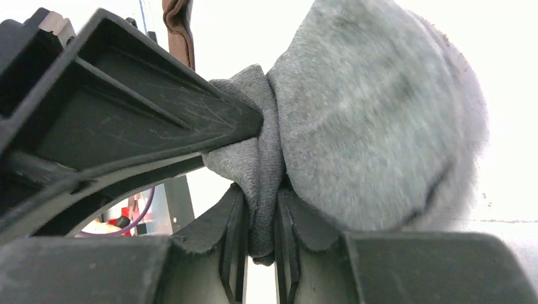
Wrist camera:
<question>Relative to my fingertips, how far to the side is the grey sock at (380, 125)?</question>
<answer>right 43 mm</answer>
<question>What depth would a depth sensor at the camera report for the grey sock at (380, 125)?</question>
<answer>97 mm</answer>
